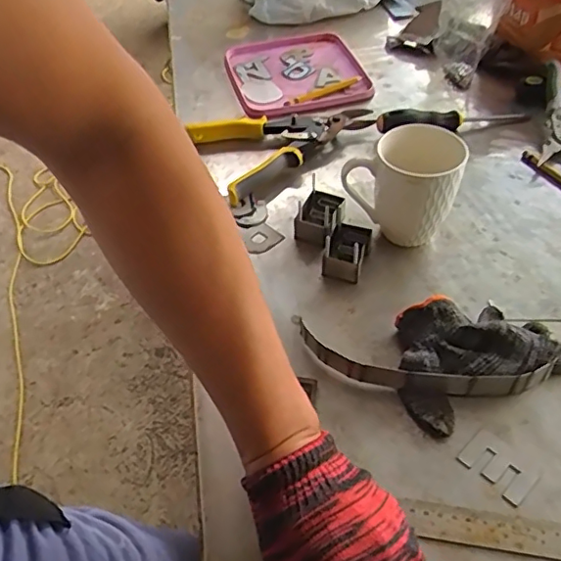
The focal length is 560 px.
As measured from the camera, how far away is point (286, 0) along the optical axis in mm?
932

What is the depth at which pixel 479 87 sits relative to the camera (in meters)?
0.840

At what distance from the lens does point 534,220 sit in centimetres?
62.2

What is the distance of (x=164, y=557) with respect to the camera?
1.369 feet

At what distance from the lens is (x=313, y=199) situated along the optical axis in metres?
0.626

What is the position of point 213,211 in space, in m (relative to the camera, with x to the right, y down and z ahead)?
(-0.042, -0.043, 0.357)

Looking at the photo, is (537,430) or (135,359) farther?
(135,359)

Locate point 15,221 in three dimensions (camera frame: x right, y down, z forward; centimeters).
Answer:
(-83.3, -18.4, 177.8)

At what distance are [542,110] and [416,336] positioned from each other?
0.448m

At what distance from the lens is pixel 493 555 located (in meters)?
0.393

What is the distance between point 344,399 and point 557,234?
0.317m

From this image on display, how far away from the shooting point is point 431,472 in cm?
43.6

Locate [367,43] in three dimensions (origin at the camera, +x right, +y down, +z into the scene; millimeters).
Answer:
(134, -364, 874)

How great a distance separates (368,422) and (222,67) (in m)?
0.614

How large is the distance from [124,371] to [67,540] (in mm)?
1039

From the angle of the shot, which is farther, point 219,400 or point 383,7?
point 383,7

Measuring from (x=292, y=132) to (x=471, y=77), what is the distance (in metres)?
0.300

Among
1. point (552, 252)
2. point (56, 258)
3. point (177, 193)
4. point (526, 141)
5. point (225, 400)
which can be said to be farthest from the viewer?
point (56, 258)

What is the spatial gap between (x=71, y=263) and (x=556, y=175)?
1.363m

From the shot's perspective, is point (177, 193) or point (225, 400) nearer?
point (177, 193)

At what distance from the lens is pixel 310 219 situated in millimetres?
597

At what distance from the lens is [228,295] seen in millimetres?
360

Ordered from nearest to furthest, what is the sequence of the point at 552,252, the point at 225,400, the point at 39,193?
the point at 225,400 < the point at 552,252 < the point at 39,193
